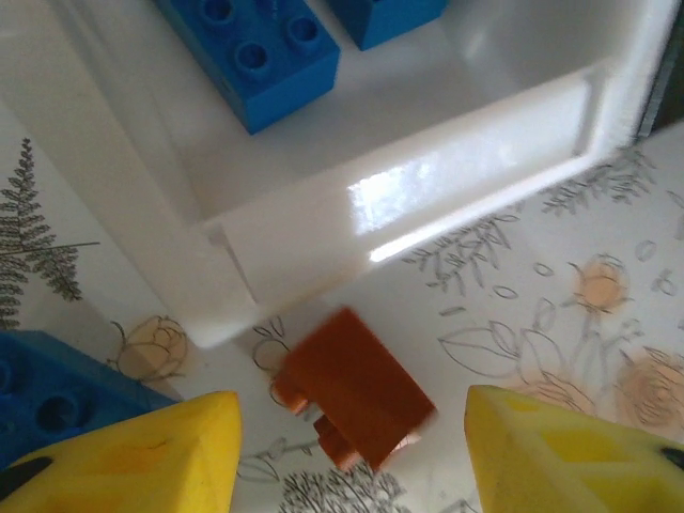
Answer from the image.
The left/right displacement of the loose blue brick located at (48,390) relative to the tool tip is 6.7 centimetres to the left.
